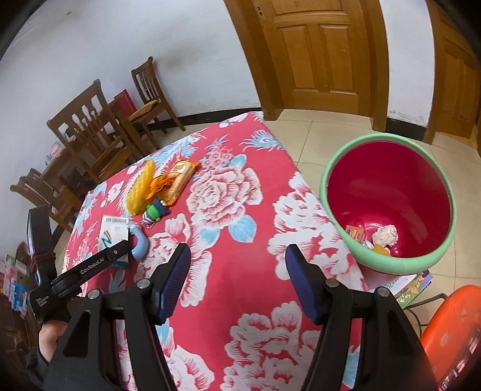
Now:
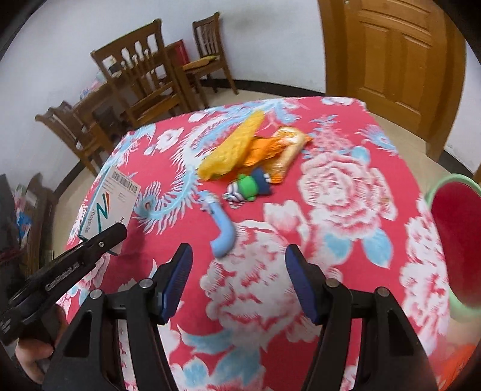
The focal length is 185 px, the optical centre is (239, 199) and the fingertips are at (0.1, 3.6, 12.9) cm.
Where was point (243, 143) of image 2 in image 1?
[141, 185]
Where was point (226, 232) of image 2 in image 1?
[142, 244]
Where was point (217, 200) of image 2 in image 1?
[137, 225]
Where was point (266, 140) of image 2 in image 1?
[159, 177]
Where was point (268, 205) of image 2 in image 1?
[167, 221]
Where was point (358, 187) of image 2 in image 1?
[229, 188]
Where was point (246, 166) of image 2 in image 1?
[146, 199]
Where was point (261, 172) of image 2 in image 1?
[158, 200]
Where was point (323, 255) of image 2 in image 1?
[199, 244]
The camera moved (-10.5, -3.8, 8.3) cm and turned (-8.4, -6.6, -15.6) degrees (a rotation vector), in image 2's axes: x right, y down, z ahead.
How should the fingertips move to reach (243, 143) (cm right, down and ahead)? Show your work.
Same point in image 1: (141, 185)
Lens distortion: too large to triangulate
Depth by eye: about 17.0 cm
Right of the camera: about 0.4 cm
Down from the camera: about -5.3 cm
From the fingertips = (right, down, depth) - fingertips = (0.4, -5.3, 17.0) - (0.1, 3.6, 12.9) = (0.3, -8.9, 4.1) cm
Between the fingers? no
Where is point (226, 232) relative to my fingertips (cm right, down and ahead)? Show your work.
Same point in image 1: (142, 244)
Lens distortion: too large to triangulate
Depth by eye: about 16.1 cm
Right of the camera = (x - centre x) * depth / focal length = (226 - 239) * 16.1 / 185 = -1.1 cm
Down from the camera = (y - centre y) * depth / focal length = (232 - 199) * 16.1 / 185 = 2.9 cm
From the fingertips = (right, down, depth) - fingertips = (-1.1, 2.9, 16.1) - (0.1, 3.6, 12.9) = (-1.2, -0.7, 3.2) cm
Between the fingers? no
